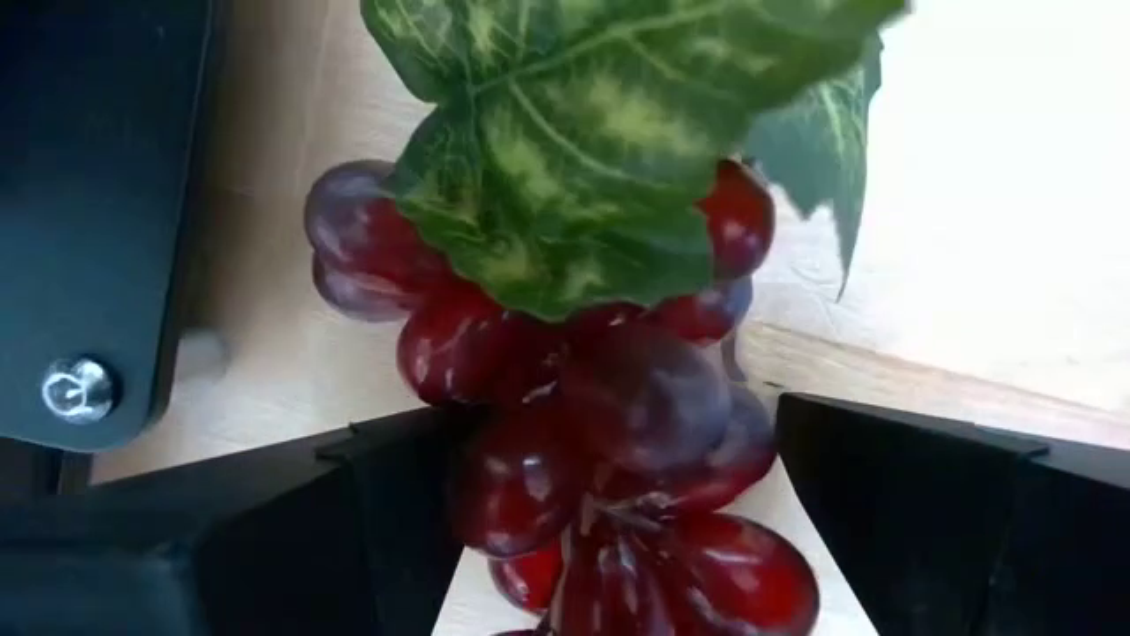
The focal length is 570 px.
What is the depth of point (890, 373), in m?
0.098
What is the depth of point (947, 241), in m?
0.096
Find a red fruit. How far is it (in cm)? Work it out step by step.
Pixel: (519, 476)
Opposite edges: (452, 515), (578, 452)
Apparent span = sqrt((578 - 452)^2 + (515 - 452)^2) = 141 px
Physical span ≈ 2.0 cm
Distance from the camera = focal length * physical span / apparent span = 570 * 2.0 / 141 = 8.1 cm
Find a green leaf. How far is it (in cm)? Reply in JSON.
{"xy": [597, 96], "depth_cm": 5.1}
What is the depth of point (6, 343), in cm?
8.6
